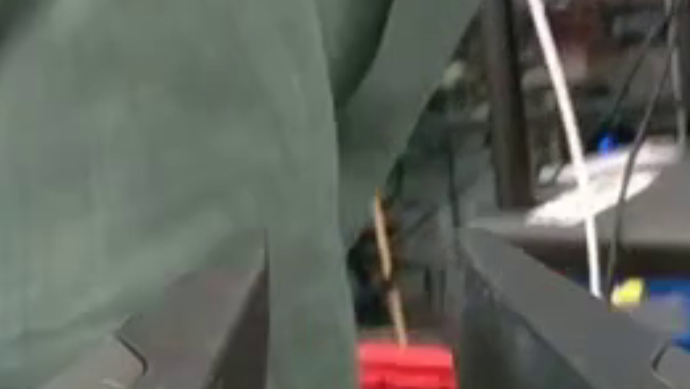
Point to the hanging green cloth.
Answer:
(146, 33)

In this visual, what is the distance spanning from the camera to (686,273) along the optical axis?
0.940 m

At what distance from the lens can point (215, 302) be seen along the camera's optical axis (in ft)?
0.267

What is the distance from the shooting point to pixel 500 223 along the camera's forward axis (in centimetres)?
110.6

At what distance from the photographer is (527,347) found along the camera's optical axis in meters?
0.080

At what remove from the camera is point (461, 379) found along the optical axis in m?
0.102

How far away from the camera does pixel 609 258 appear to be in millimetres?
991

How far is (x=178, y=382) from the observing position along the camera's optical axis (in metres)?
0.066

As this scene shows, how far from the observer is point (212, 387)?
0.224 feet

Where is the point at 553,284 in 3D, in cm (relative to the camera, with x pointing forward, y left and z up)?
(8.9, -2.0, -0.9)
